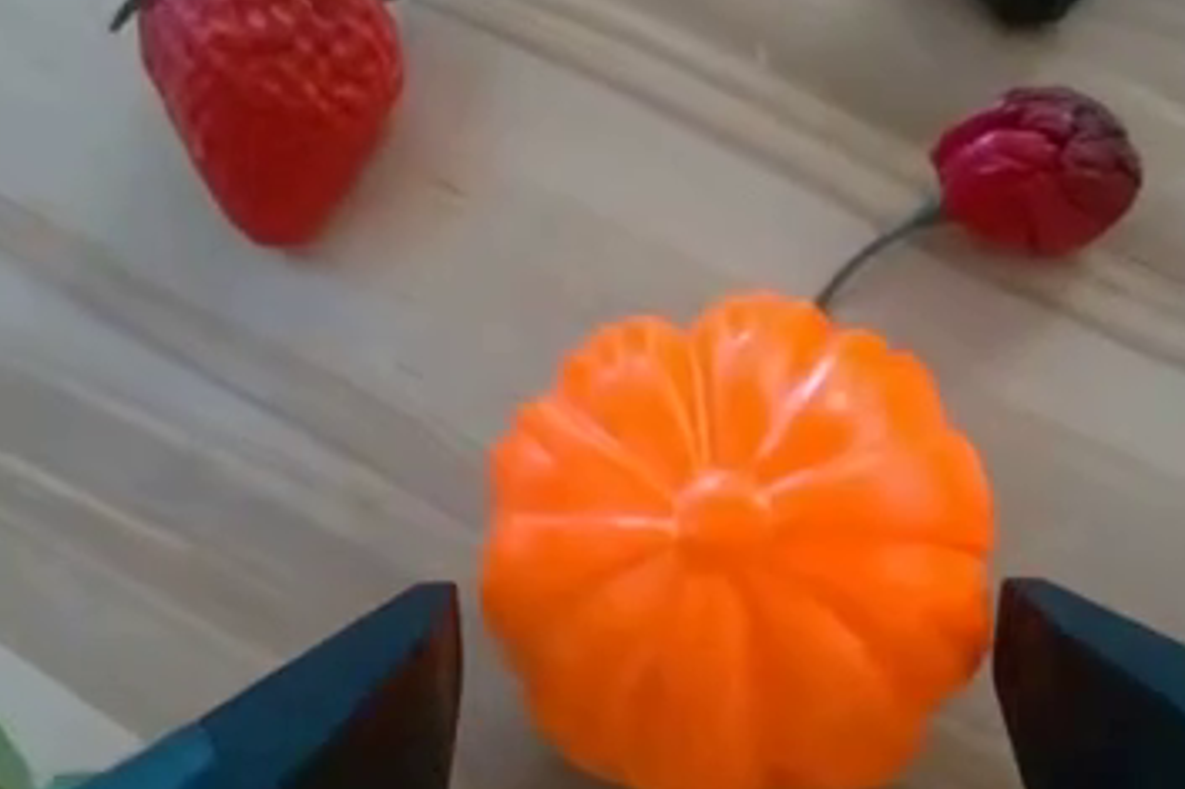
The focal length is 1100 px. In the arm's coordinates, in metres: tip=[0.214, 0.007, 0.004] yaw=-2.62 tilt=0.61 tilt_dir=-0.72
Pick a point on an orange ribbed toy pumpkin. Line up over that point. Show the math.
Orange ribbed toy pumpkin: pixel (740, 508)
Where the gripper would land: (743, 629)
Offset right in the picture ≈ 0.002 m
Offset up in the picture ≈ 0.009 m
Picture right, in the arm's axes = (cos(yaw), sin(yaw)) = (cos(-2.62), sin(-2.62)) = (-0.867, -0.498)
Picture up, in the arm's axes = (-sin(yaw), cos(yaw)) = (0.498, -0.867)
Move = offset right × picture right + offset up × picture up = 0.002 × (-0.867, -0.498) + 0.009 × (0.498, -0.867) = (0.003, -0.009) m
New position = tip + move = (0.214, 0.007) + (0.003, -0.009) = (0.217, -0.002) m
Length of the move = √(0.003² + (-0.009)²) = 0.009 m
Lined up before the move (within 0.02 m)? 0.009 < 0.02, so yes
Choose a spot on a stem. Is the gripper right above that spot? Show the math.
Stem: pixel (928, 216)
Where the gripper would land: (743, 629)
Offset right in the picture ≈ 0.021 m
Offset up in the picture ≈ 0.051 m
Picture right, in the arm's axes = (cos(yaw), sin(yaw)) = (cos(-2.62), sin(-2.62)) = (-0.867, -0.498)
Picture up, in the arm's axes = (-sin(yaw), cos(yaw)) = (0.498, -0.867)
Move = offset right × picture right + offset up × picture up = 0.021 × (-0.867, -0.498) + 0.051 × (0.498, -0.867) = (0.007, -0.055) m
New position = tip + move = (0.214, 0.007) + (0.007, -0.055) = (0.221, -0.048) m
Length of the move = √(0.007² + (-0.055)²) = 0.055 m
Lined up (within 0.02 m)? 0.055 ≥ 0.02, so no
